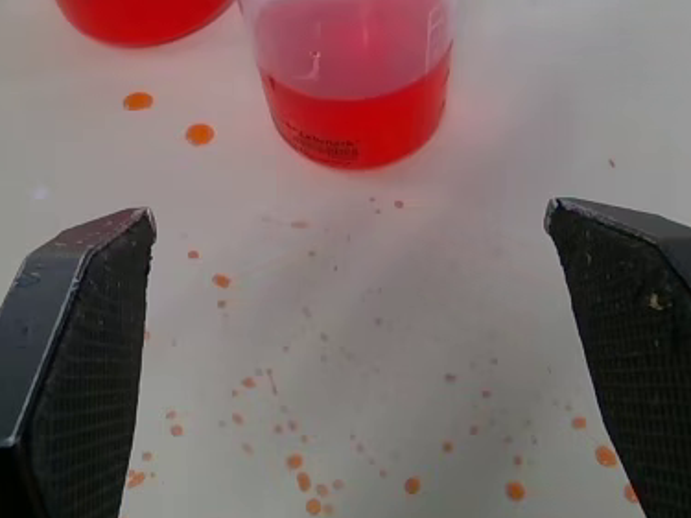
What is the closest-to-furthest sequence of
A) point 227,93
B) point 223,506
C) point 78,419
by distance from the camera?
1. point 78,419
2. point 223,506
3. point 227,93

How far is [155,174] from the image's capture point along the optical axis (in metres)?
0.257

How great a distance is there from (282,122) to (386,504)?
0.124 m

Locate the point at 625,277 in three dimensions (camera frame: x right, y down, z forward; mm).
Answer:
(31, 2, 86)

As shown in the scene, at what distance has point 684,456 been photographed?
76mm

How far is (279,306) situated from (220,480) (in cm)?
5.4

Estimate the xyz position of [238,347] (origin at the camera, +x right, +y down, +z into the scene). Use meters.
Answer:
(-0.033, 0.027, 0.225)

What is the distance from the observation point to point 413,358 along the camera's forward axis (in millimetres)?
221

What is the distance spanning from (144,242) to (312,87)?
5.12 inches

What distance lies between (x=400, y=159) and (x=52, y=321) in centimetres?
19.7

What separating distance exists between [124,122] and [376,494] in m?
0.161

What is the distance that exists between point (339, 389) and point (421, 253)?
51 millimetres

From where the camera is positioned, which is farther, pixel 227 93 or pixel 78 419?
pixel 227 93

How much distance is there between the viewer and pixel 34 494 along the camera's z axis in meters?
0.060

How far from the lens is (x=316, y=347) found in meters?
0.224

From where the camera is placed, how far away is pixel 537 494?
20.2 cm

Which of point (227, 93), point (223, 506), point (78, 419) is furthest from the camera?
point (227, 93)

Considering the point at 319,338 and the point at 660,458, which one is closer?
the point at 660,458

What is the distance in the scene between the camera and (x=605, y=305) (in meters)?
0.091

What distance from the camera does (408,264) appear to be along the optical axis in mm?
236

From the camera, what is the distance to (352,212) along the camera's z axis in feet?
0.806

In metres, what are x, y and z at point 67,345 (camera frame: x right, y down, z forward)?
(-0.026, 0.008, 0.067)

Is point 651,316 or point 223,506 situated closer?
point 651,316
